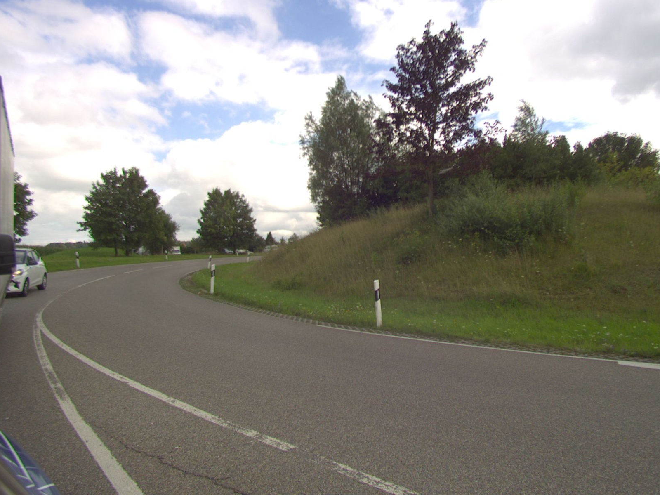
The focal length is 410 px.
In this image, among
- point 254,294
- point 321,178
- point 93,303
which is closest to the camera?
point 93,303

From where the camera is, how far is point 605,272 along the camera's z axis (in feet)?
37.7

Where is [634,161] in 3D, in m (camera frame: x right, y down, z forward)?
(28.15, -7.72, 37.43)

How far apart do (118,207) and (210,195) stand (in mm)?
19673

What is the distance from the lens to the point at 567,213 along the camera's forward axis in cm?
1366

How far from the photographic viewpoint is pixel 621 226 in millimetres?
13709

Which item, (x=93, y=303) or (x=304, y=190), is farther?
(x=304, y=190)

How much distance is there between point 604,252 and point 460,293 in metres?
4.64

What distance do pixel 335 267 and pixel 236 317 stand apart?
707 cm

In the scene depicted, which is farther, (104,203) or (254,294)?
(104,203)

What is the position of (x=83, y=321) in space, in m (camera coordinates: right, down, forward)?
(-5.28, 1.55, 8.97)

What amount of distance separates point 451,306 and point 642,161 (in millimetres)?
37917

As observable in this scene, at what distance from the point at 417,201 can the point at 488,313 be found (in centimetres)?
1621

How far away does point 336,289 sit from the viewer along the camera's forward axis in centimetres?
1537

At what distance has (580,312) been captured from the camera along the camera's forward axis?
10199 mm

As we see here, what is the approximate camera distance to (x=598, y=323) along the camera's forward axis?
374 inches

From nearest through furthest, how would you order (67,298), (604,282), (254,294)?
(604,282), (67,298), (254,294)

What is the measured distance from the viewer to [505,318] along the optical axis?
10.3 meters

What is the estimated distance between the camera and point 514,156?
1011 inches

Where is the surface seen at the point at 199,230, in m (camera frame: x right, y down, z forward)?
(-21.27, -2.69, 67.81)

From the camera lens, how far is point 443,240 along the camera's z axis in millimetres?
15379

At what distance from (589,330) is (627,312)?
203cm
